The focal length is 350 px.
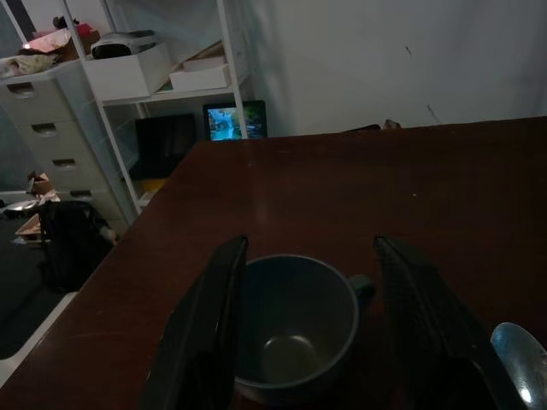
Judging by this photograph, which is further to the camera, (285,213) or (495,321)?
(285,213)

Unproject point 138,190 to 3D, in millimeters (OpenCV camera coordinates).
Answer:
(-599, -36, 1524)

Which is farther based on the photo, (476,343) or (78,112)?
(78,112)

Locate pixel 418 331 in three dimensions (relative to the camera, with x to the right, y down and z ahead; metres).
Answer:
(0.031, 0.029, 0.075)

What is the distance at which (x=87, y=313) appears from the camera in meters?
0.342

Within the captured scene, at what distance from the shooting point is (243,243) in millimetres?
97

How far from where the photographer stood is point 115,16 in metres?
1.411

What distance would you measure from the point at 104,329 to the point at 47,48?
1382mm

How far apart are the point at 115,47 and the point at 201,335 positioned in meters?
1.365

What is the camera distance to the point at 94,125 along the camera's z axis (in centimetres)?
135.9

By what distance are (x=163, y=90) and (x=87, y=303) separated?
106.0 cm

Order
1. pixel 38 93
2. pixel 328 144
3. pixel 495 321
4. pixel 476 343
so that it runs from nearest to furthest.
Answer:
pixel 476 343
pixel 495 321
pixel 328 144
pixel 38 93

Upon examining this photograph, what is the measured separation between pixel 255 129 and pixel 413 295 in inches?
57.12

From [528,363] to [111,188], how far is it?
1485 millimetres

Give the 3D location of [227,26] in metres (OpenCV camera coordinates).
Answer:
(-0.149, -0.541, 1.098)

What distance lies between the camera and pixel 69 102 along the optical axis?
4.105ft

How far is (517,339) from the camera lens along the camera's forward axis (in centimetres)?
24.0

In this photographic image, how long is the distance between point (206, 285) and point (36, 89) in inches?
57.34

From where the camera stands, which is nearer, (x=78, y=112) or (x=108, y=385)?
(x=108, y=385)

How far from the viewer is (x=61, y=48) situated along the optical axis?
4.307 ft

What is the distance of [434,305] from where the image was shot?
2.86 inches

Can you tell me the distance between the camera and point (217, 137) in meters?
1.586

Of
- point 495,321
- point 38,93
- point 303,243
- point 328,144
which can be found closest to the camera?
point 495,321
